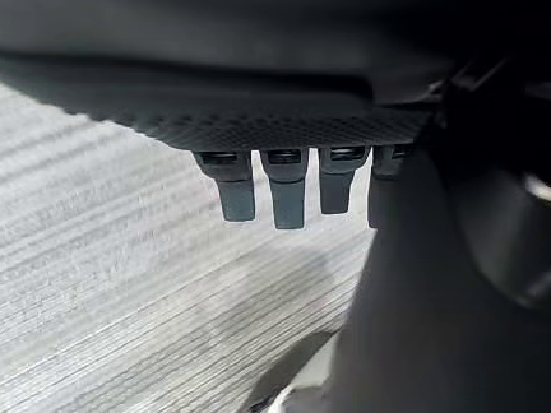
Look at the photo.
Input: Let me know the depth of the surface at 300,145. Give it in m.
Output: I'd say 0.080 m.
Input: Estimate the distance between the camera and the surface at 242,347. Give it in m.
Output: That's 0.397 m.
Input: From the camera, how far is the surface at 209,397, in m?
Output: Around 0.383 m.
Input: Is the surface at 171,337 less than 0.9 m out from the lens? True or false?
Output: true
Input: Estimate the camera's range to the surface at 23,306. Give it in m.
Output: Looks like 0.392 m.
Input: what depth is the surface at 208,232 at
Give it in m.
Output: It's about 0.424 m away.
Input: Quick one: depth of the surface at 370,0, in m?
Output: About 0.039 m.
